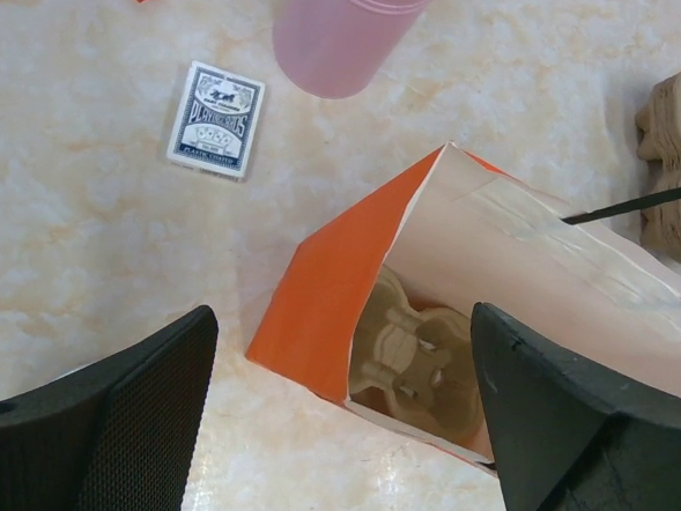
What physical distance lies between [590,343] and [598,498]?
0.851ft

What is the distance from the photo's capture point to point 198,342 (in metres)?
0.130

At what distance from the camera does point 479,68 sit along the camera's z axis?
1.762ft

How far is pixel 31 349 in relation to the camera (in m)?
0.373

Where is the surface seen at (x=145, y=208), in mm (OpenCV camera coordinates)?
(-161, -39, 412)

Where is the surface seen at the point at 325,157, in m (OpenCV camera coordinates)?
(-0.014, -0.091, 0.468)

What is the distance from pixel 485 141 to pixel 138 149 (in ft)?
1.121

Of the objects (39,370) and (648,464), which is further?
(39,370)

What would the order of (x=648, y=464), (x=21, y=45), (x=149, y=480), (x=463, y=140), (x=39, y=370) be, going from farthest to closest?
(x=463, y=140) → (x=21, y=45) → (x=39, y=370) → (x=149, y=480) → (x=648, y=464)

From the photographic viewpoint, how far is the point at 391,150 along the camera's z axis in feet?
1.607

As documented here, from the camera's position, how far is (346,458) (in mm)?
434

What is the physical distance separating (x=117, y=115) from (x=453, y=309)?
1.069ft

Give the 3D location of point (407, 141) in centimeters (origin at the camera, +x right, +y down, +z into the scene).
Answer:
(6.7, -11.4, 49.7)

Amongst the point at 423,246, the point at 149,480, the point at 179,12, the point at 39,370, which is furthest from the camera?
the point at 179,12

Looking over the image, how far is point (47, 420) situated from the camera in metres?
0.066

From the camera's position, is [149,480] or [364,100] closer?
[149,480]

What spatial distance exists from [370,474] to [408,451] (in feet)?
0.134

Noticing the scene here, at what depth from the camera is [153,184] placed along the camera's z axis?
416mm

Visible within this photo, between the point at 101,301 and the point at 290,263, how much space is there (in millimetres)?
154

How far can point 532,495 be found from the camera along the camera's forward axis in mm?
101

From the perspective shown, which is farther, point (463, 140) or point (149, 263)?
point (463, 140)

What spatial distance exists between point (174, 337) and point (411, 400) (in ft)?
1.117

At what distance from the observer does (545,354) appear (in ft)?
0.334
